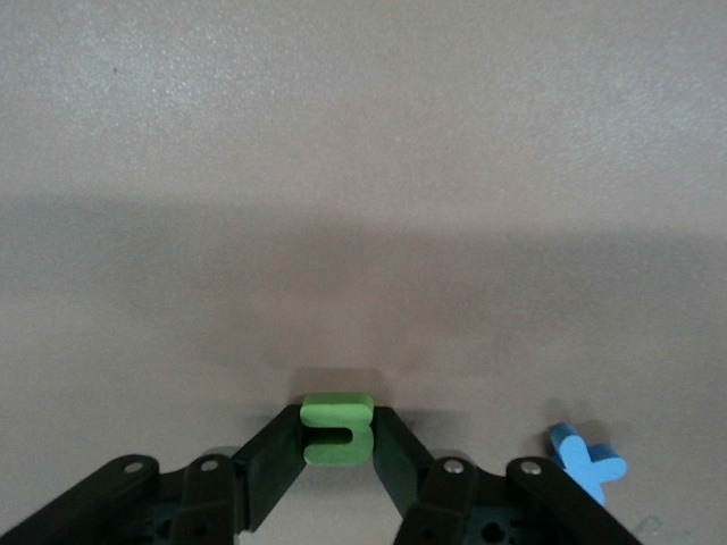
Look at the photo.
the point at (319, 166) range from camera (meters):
0.132
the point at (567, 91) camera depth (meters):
0.125
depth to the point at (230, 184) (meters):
0.134
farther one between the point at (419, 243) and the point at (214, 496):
point at (419, 243)
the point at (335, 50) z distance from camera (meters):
0.125
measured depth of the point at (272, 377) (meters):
0.149
